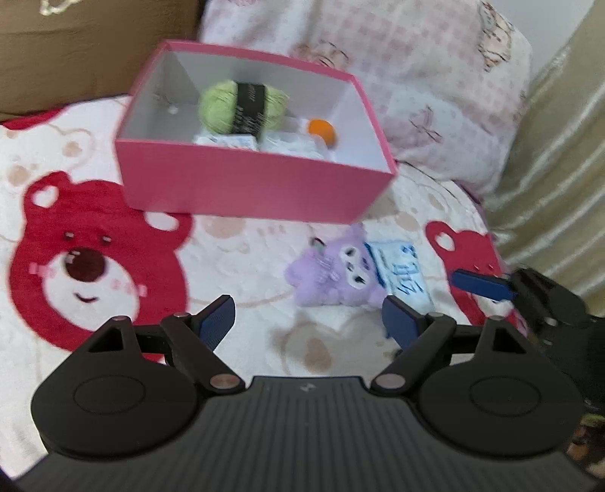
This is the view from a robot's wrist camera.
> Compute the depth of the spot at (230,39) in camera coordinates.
333 mm
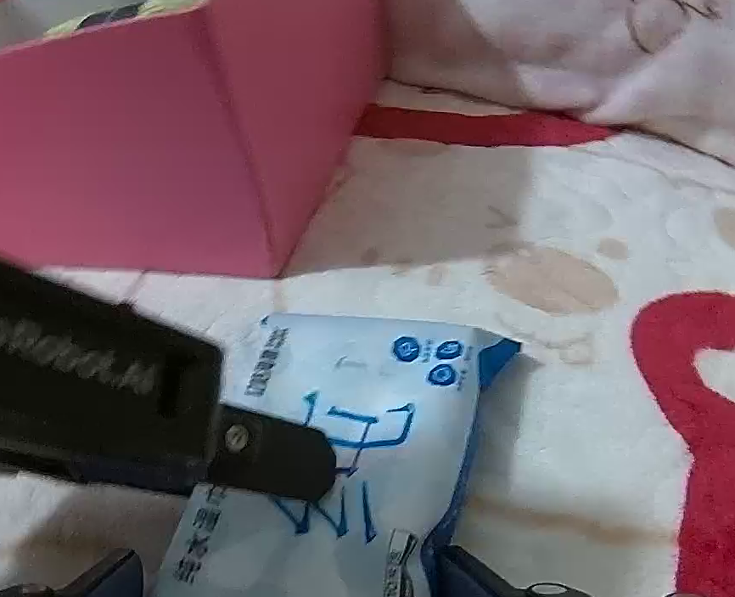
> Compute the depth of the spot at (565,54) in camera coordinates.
296 mm
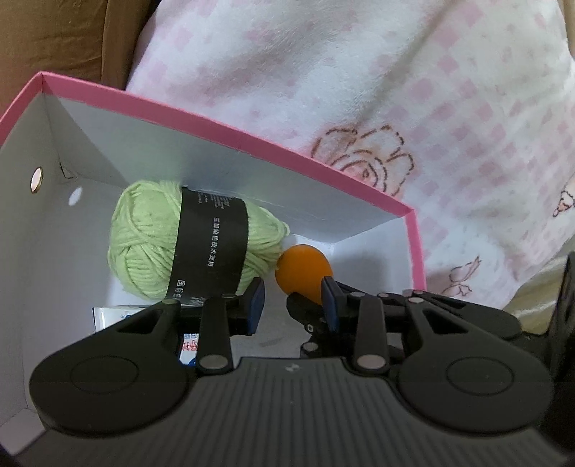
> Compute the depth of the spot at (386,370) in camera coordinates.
56 mm
